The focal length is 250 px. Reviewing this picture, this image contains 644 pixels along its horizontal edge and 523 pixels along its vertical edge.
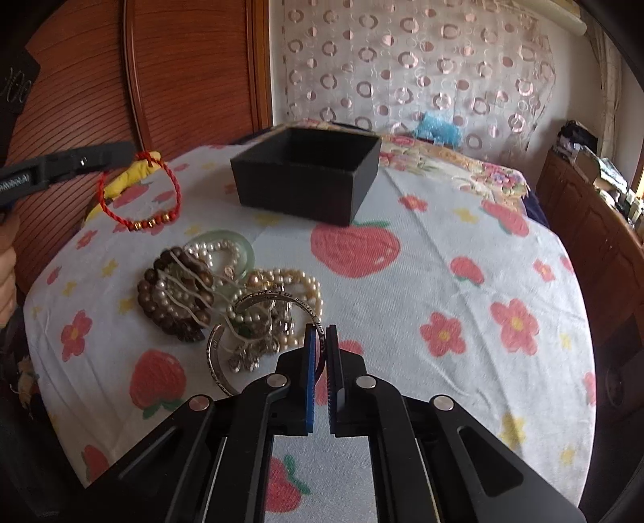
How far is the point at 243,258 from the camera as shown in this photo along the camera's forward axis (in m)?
0.200

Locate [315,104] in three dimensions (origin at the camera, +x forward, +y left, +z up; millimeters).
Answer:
(1847, 50, 1485)

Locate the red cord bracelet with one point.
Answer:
(139, 193)

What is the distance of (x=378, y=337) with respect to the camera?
154 mm

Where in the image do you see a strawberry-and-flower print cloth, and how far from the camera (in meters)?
[462,281], 0.184 meters

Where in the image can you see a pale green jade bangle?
(241,248)

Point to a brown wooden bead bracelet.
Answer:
(176, 295)

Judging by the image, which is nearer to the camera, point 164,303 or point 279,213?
point 164,303

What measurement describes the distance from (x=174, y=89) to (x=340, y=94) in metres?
1.495

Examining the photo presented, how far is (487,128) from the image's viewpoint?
1.361 meters

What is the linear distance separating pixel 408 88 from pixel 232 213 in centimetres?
198.4

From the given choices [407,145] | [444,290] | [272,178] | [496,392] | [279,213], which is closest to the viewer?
[496,392]

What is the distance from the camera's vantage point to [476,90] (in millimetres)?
1208

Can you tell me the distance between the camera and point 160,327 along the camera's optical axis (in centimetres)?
15.6

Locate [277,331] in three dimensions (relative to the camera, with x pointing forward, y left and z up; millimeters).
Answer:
(147, 27, -36)

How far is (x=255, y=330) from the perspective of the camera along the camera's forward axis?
0.147 meters

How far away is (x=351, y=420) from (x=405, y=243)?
0.584 ft

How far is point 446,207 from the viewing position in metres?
0.260

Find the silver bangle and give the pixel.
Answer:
(278, 295)

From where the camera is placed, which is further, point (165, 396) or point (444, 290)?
point (444, 290)

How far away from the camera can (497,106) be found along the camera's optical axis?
46.93 inches

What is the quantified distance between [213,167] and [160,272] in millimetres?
242
